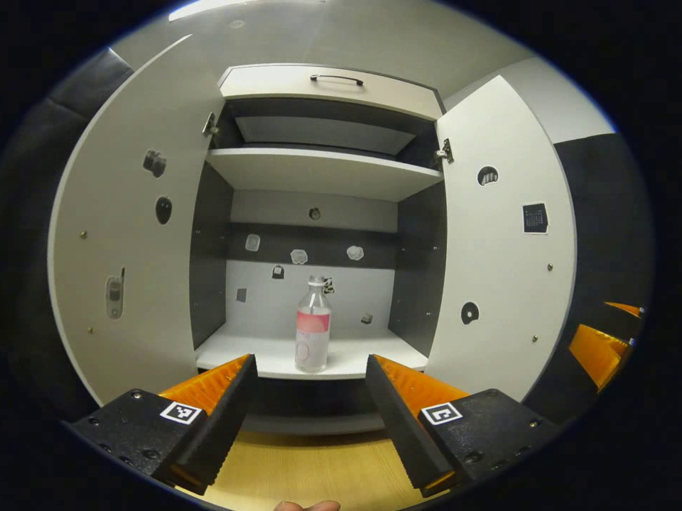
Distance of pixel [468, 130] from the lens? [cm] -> ~31.9 centimetres
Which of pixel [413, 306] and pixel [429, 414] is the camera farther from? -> pixel [413, 306]
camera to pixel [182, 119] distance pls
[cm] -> ~21.9 centimetres
